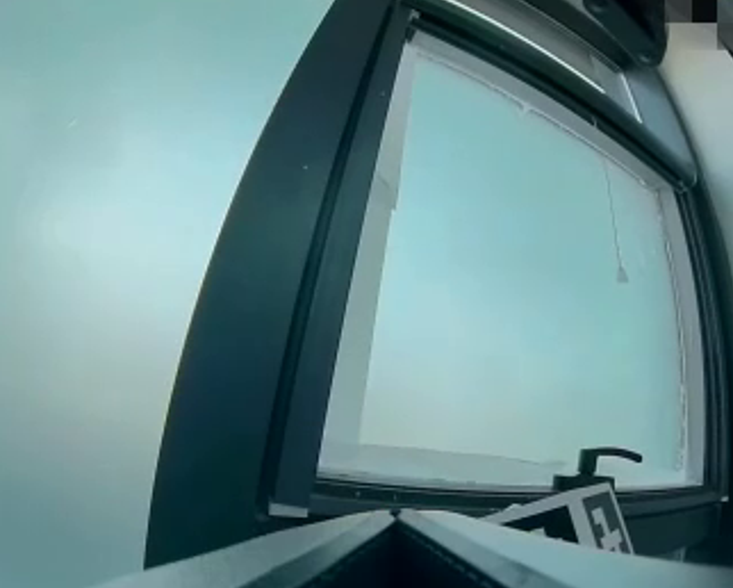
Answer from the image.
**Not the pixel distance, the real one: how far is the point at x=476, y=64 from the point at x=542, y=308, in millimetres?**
487

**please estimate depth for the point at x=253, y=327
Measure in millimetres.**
256

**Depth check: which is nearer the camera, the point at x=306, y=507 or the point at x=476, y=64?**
point at x=306, y=507

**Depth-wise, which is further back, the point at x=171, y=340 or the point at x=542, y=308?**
point at x=542, y=308

